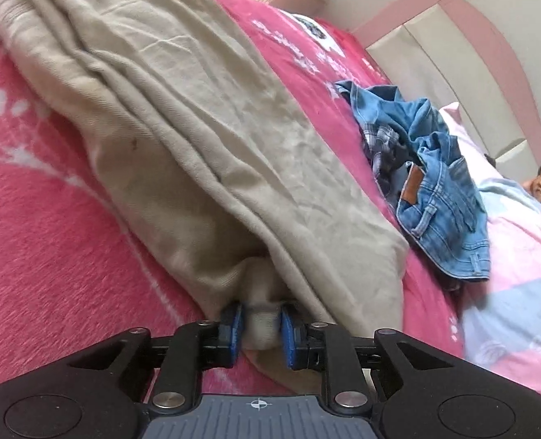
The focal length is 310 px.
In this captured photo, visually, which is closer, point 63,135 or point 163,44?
point 63,135

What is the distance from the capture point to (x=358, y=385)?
6.4 cm

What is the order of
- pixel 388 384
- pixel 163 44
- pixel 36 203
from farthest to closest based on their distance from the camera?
pixel 163 44, pixel 36 203, pixel 388 384

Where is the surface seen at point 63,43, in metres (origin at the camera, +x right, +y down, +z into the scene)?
(-0.098, -0.087, 0.105)

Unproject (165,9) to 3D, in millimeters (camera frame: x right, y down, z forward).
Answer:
(-75, -156, 176)

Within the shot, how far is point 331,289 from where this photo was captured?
0.462ft

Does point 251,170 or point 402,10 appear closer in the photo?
point 251,170

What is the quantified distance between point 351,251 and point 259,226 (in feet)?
0.498

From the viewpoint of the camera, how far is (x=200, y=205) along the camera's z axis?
12.9 cm

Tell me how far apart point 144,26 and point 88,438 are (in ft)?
0.691

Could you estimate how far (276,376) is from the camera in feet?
0.526

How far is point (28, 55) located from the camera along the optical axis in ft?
0.317

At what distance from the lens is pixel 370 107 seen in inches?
19.93

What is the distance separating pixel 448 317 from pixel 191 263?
1.504 ft

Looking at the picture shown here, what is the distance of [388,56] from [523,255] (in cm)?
89.3

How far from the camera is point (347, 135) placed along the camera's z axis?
42.4 centimetres

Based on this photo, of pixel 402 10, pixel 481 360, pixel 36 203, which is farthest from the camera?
pixel 402 10

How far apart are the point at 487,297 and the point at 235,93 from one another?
516 millimetres

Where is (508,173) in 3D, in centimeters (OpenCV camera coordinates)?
(96.3, -20.3, 95.7)

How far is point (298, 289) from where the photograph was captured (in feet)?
0.424

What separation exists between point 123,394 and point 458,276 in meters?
0.483

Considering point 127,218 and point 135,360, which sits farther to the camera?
point 127,218

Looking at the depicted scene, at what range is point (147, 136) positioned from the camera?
11.9 cm
